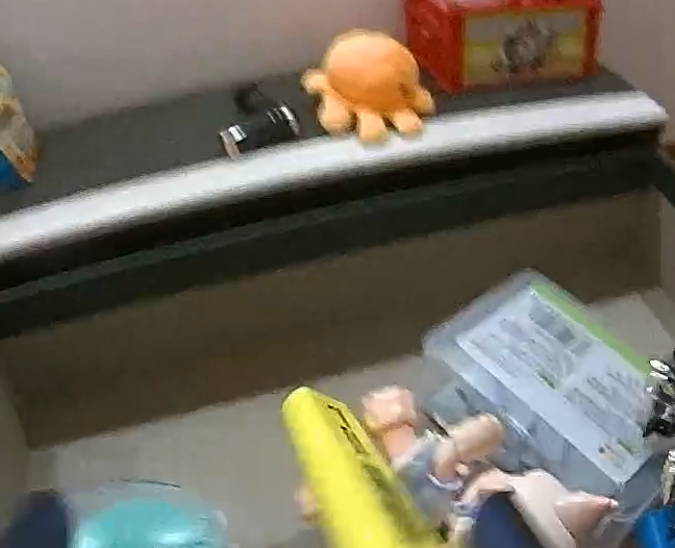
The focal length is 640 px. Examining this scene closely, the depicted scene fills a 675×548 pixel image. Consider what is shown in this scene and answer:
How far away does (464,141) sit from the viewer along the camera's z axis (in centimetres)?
95.5

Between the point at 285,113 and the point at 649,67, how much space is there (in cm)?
100.6

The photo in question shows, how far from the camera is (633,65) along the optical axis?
139.8 cm

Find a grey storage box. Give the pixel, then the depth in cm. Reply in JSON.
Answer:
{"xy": [281, 259], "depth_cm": 22.2}

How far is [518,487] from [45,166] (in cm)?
102.6

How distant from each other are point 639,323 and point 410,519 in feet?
0.524

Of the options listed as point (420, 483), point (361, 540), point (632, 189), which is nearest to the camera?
point (361, 540)

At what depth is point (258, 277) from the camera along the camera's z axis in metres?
0.221

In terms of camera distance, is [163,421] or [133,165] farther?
[133,165]

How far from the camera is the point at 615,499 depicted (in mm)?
156

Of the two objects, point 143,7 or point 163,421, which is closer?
point 163,421

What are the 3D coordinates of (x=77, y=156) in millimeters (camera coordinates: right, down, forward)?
(-430, -203, 1005)

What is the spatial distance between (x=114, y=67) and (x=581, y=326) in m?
1.078

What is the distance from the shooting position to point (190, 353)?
0.737 ft

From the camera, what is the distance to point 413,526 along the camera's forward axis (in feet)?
0.427

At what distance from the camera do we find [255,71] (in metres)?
1.173

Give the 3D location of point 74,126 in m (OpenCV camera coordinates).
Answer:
(-0.478, -0.281, 1.098)

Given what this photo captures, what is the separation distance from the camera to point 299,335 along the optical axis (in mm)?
234
